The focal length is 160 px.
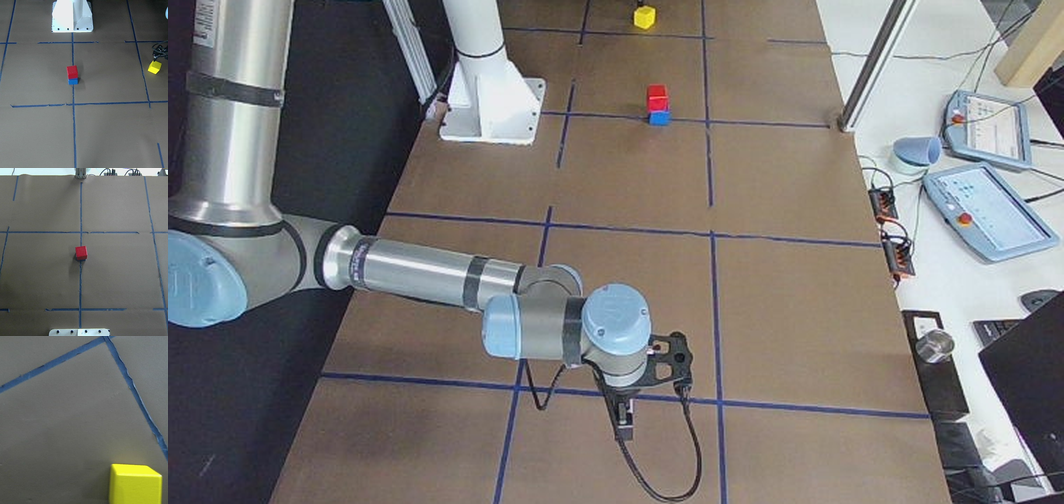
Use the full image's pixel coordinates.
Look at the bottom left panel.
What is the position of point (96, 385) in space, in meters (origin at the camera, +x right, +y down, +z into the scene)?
(0.018, -0.049, 0.232)

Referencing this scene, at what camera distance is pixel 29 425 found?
0.765 feet

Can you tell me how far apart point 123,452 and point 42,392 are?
142 millimetres

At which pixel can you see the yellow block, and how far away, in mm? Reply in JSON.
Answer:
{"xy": [135, 484], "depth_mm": 171}

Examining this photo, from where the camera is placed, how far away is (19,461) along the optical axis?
230mm

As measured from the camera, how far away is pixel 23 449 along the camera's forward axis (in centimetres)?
23.1

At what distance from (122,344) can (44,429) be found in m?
0.165

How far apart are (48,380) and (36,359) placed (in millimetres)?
35

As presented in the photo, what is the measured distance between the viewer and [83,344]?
0.237 m

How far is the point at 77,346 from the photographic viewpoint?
0.779ft

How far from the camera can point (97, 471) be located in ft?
0.732

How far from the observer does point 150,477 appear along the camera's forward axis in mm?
171

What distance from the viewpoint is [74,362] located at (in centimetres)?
23.6

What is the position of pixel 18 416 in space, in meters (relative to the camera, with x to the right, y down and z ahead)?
(-0.092, -0.006, 0.235)

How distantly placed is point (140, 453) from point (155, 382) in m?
0.102
